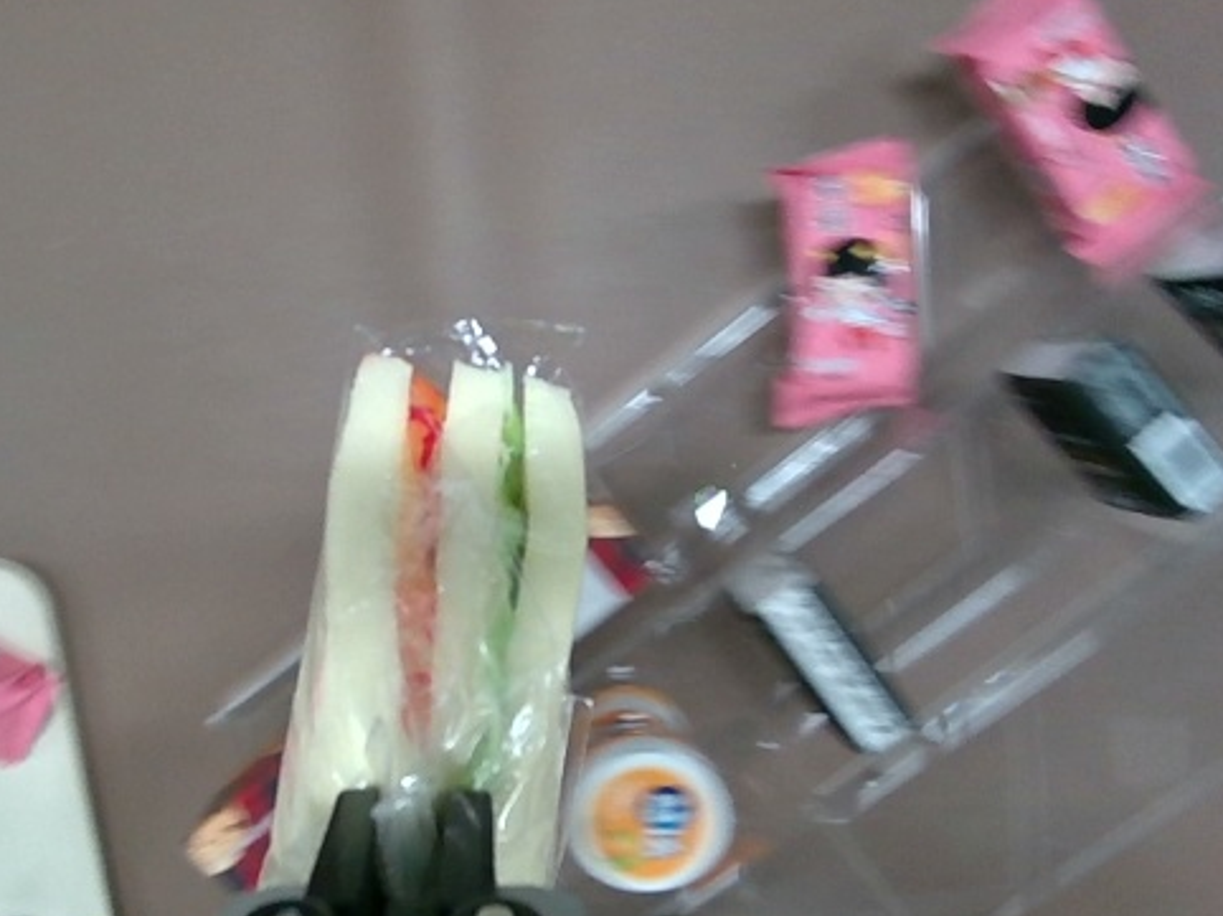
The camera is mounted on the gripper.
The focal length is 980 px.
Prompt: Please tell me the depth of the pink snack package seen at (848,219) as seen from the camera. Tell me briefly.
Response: Around 42.6 cm.

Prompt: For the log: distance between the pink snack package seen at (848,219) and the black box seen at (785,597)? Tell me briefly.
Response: Somewhere around 17.5 cm.

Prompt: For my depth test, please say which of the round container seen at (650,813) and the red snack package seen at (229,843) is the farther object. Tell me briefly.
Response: The red snack package is more distant.

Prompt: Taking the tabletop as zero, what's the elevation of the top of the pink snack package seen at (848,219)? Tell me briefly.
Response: Its top is 7.0 cm up.

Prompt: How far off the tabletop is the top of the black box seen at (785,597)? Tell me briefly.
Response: It reaches 14.5 cm.

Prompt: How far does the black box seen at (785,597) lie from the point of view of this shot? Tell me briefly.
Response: Roughly 37.0 cm.

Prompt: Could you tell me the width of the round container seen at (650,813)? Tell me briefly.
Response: About 5.7 cm, judging by the image.

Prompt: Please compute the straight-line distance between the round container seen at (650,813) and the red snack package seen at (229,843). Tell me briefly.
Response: approx 19.1 cm

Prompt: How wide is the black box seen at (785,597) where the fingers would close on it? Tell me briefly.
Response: 2.7 cm

